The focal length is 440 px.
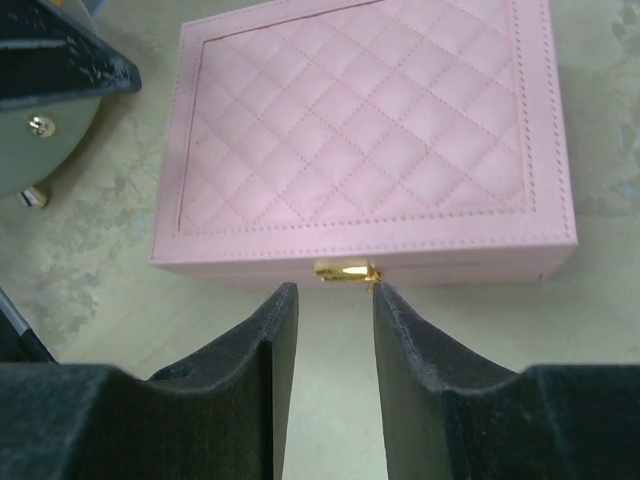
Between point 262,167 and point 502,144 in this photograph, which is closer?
point 502,144

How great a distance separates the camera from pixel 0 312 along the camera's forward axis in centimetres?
44.4

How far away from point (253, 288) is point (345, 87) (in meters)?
0.166

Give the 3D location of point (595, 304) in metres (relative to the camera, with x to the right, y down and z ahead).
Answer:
(0.178, 0.042, 0.270)

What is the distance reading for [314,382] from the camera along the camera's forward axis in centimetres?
31.9

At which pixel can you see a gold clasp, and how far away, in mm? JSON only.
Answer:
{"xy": [345, 271], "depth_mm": 246}

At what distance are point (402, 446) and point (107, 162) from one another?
0.448 m

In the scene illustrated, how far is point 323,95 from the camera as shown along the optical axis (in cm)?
25.1

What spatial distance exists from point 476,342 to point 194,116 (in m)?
0.238

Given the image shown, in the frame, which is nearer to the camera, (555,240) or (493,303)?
(555,240)

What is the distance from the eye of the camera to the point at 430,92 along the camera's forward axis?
0.752 ft

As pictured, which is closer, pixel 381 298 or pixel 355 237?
pixel 381 298

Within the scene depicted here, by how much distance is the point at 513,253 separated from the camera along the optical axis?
0.683ft

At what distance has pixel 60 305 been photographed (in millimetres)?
426

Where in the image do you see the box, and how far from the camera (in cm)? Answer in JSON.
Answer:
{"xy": [357, 130], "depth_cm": 23.9}

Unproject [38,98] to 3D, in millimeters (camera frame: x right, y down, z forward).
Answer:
(-121, -61, 191)

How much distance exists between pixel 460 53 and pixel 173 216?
188mm

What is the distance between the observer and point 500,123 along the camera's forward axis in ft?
0.697

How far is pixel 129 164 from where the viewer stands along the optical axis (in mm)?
435
